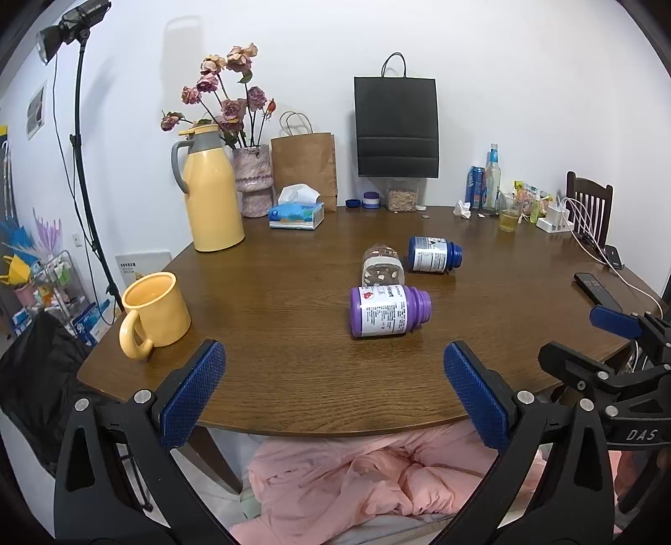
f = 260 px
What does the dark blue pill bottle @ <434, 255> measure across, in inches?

about 2.5 in

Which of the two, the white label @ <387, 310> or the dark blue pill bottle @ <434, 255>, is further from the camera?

the dark blue pill bottle

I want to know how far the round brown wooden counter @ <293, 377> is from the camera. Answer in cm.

about 27.3 cm

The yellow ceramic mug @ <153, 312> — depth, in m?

about 0.281 m

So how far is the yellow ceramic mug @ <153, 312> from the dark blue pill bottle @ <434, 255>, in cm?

about 45.0 cm

